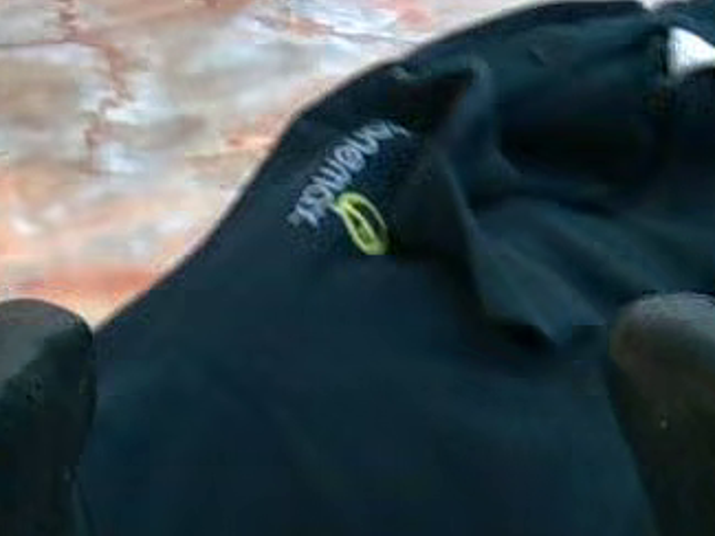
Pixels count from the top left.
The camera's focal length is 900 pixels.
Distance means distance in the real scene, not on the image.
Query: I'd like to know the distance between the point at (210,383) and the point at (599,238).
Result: 145 mm
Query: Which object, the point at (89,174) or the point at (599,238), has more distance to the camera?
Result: The point at (89,174)
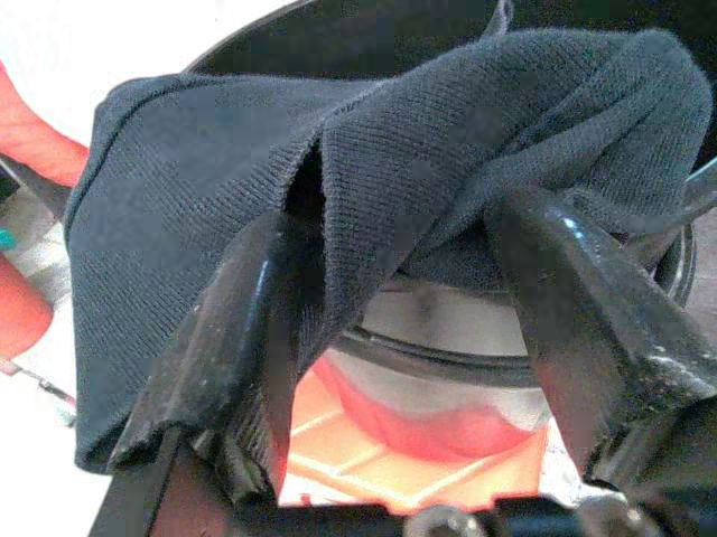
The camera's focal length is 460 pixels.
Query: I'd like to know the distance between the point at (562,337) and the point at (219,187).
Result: 82 mm
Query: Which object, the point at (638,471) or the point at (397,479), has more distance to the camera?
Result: The point at (397,479)
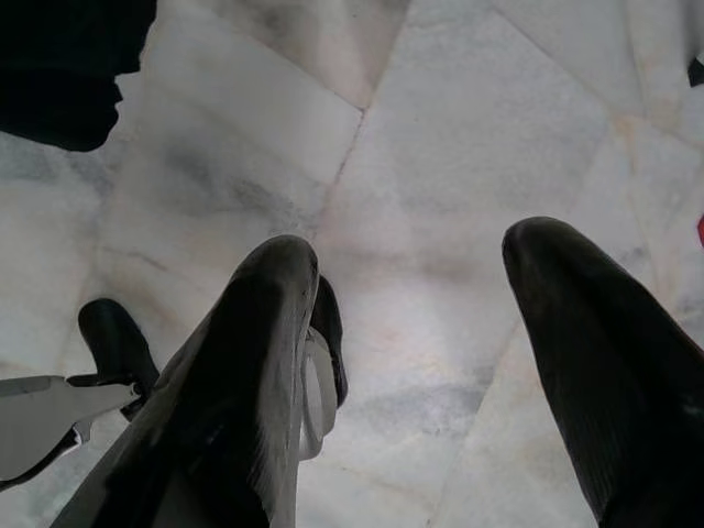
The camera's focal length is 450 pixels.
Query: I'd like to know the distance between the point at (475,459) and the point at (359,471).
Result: 176 mm
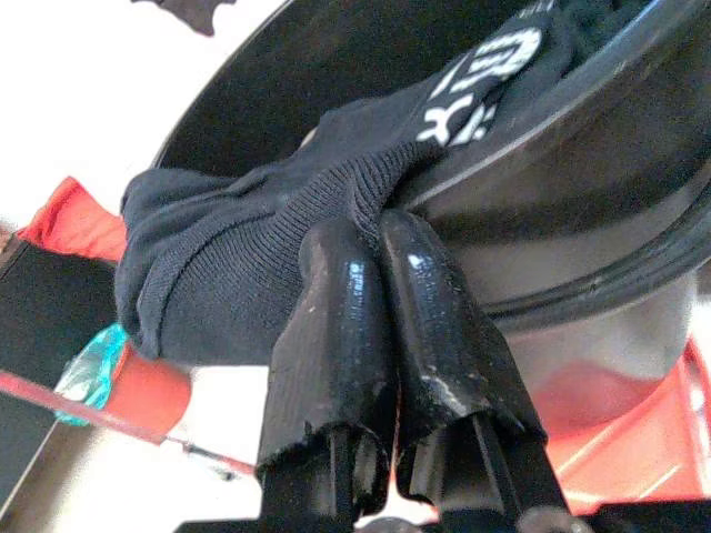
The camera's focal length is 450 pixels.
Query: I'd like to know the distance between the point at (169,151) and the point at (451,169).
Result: 216 mm
